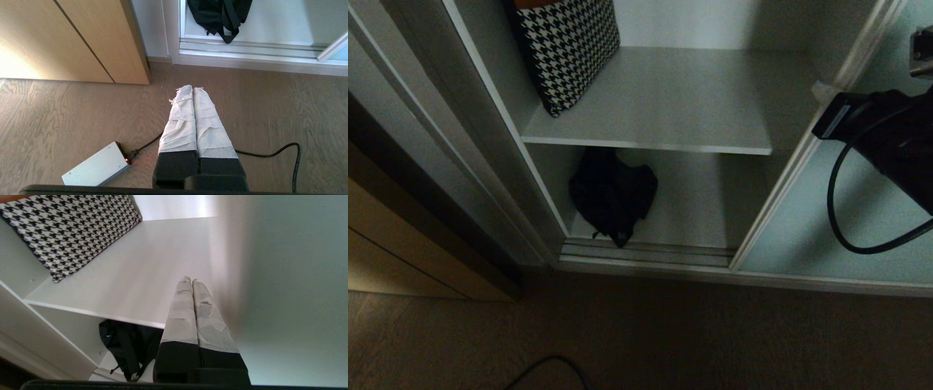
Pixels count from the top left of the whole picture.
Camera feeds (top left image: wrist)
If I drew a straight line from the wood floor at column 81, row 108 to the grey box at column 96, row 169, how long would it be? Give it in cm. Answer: 28.5
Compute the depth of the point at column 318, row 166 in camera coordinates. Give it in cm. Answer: 64.4
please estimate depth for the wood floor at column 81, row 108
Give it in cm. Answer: 75.6
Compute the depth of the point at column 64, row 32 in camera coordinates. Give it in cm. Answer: 50.0
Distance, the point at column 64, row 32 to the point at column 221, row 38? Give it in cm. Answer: 60.4
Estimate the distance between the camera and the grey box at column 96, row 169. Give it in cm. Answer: 60.7
